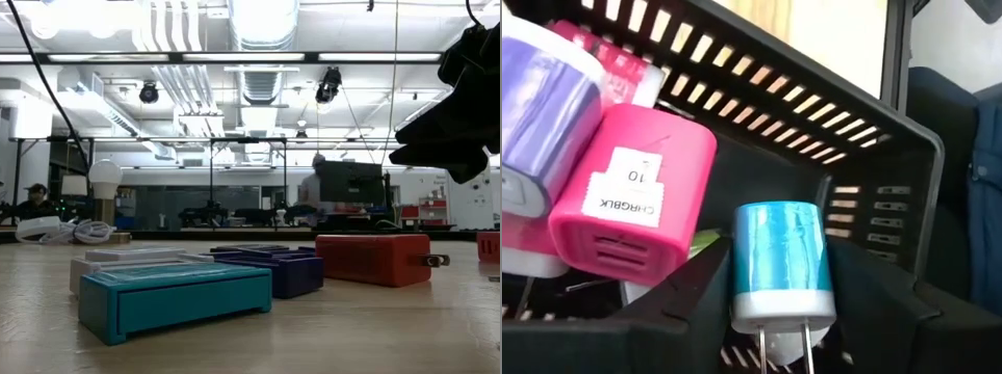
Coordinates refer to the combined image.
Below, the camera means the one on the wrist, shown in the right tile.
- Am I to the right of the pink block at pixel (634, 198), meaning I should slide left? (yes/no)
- yes
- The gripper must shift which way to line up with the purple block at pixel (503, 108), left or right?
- It's left for the purple block at pixel (503, 108).
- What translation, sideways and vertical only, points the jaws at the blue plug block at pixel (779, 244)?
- 2 mm left and 9 mm up, roughly.
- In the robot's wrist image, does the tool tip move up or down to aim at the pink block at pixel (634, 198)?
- Up in the wrist-cam view.
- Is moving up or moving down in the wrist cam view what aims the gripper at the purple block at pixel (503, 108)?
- Move the hand up.
